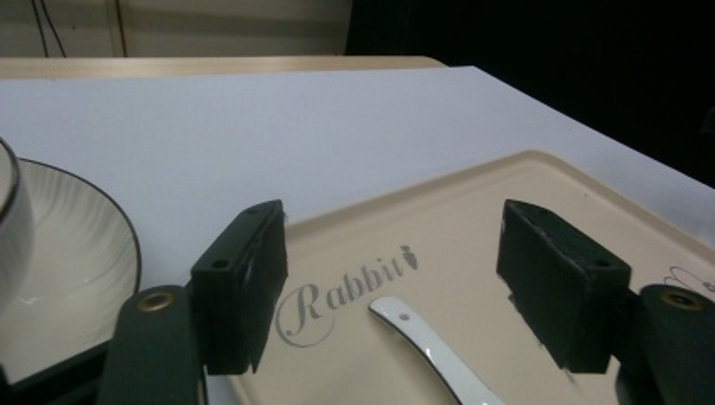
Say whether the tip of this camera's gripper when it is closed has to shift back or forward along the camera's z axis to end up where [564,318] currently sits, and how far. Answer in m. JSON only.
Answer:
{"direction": "back", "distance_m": 0.040}

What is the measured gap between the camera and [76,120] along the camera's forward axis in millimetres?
259

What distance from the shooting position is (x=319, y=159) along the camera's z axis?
0.30 metres

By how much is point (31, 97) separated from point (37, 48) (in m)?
1.07

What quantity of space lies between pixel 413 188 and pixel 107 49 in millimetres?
1297

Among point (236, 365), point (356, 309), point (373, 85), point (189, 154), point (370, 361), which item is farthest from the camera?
point (373, 85)

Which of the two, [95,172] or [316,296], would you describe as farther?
[95,172]

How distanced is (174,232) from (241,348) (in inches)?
6.11

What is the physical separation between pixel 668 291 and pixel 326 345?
13.7cm

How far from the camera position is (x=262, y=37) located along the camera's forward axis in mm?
1451

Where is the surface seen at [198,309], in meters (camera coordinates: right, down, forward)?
(-0.031, 0.020, 0.070)

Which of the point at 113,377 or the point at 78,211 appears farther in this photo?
the point at 78,211

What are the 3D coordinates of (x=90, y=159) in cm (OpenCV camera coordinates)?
(-17.1, -2.8, 23.2)

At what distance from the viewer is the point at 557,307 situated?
7.6 centimetres

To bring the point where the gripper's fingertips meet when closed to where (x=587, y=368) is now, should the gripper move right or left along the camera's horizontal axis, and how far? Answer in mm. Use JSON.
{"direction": "right", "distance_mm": 36}

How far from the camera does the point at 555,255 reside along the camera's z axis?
76 mm

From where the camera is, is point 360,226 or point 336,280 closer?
point 336,280

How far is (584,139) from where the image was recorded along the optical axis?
49.0 cm

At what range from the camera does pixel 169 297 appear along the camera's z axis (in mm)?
68

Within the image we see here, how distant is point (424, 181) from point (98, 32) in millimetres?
1282

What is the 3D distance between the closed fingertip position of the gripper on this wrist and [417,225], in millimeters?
148

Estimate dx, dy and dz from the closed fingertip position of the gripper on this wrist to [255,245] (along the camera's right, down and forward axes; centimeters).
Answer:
(-3.2, 0.2, -3.4)

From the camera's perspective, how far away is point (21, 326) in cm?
14.5

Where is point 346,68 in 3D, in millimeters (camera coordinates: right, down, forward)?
(-17, -197, 537)

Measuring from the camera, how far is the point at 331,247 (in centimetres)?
22.1

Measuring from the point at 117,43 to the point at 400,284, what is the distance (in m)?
1.35

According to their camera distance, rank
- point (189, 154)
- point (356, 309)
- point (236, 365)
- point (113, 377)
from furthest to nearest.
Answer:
point (189, 154) → point (356, 309) → point (236, 365) → point (113, 377)
